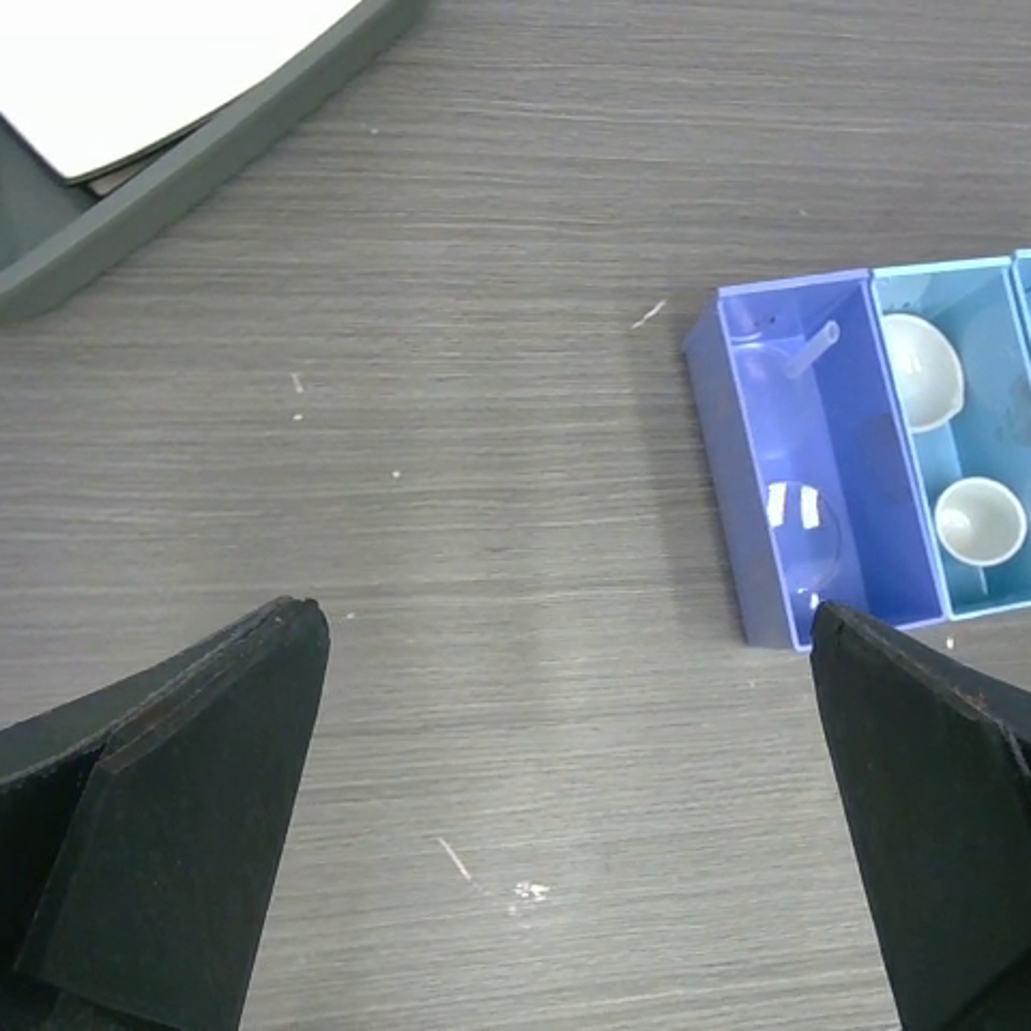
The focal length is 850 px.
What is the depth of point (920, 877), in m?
0.104
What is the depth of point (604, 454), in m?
0.440
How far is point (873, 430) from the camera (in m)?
0.411
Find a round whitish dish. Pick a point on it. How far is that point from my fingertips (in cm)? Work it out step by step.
Where the fingertips would meet: pixel (567, 623), depth ~ 14.9 cm
Round whitish dish: pixel (924, 366), depth ~ 45.1 cm
Forward = object depth - fingertip depth = 45.1 - 14.9 = 30.2 cm
Right of the fingertips ~ 18.5 cm
Down from the fingertips ~ -10.1 cm
Distance = sqrt(forward**2 + right**2 + down**2) = sqrt(30.2**2 + 18.5**2 + (-10.1)**2) = 36.8 cm
